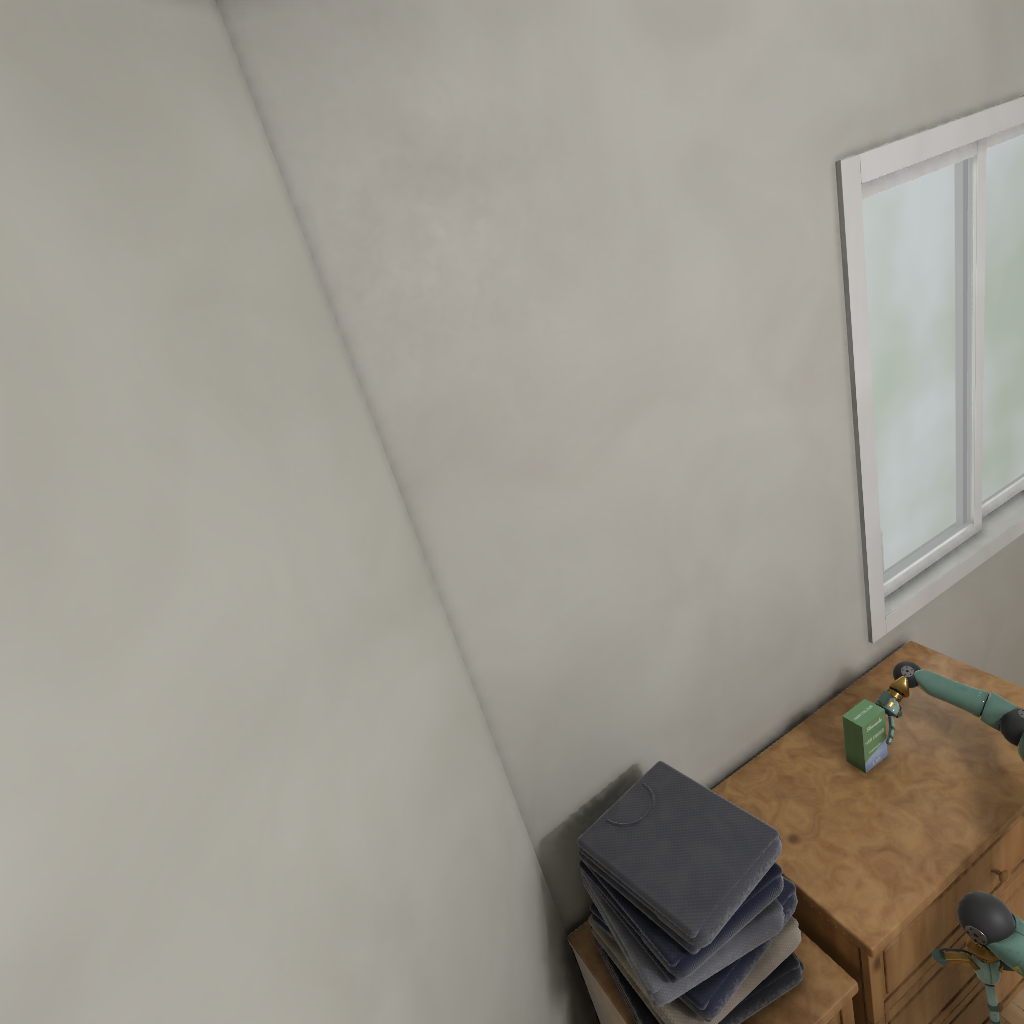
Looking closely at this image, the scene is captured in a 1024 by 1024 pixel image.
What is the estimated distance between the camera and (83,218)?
2.210 ft

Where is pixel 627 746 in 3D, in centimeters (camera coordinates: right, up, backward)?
(27.4, -55.7, -161.9)

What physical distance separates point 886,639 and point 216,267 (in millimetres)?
2025

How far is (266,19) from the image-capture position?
924 mm

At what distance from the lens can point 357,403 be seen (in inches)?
43.08

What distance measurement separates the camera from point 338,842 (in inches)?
36.25

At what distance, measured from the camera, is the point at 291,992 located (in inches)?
31.82

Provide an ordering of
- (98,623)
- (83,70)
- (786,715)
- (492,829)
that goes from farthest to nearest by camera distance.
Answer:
1. (786,715)
2. (492,829)
3. (83,70)
4. (98,623)

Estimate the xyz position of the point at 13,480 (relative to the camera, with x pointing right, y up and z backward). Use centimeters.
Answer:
(-42.5, 2.7, -58.1)

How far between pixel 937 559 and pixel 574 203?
1686 millimetres

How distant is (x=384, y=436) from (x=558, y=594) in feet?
1.648

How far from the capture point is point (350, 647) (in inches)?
39.31

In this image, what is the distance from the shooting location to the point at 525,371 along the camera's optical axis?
1243mm

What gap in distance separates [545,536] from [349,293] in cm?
58.3

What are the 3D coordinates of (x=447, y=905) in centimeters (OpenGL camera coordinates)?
(-11.1, -67.5, -116.8)

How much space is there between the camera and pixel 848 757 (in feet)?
5.698

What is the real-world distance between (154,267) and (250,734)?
0.538 m

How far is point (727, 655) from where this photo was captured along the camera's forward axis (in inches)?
67.28

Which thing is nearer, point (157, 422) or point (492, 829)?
point (157, 422)

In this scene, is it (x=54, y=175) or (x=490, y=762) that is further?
(x=490, y=762)

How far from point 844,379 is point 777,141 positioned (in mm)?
578

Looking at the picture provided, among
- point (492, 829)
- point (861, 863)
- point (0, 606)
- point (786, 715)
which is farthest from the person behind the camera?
point (786, 715)

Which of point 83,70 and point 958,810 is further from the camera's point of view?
point 958,810
